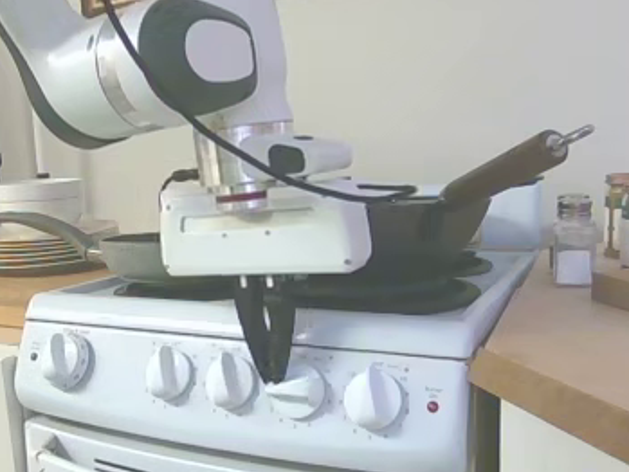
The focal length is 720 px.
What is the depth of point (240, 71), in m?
0.526
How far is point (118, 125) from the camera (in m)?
0.541
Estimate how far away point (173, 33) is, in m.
0.488
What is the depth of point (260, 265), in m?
0.602
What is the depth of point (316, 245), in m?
0.568
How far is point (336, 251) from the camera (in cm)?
55.8
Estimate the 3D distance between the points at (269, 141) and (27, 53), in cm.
19.8
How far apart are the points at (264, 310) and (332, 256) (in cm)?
9.0
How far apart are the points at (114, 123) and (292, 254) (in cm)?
17.4
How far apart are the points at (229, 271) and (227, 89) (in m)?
0.172
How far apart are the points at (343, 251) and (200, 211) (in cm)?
14.3
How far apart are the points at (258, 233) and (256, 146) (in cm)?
7.6
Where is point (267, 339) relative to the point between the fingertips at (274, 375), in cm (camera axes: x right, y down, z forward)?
-0.7, -3.4, -1.5
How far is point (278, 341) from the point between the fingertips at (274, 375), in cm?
3.8
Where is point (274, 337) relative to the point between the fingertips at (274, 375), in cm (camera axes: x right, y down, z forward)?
-0.1, -3.6, -2.0
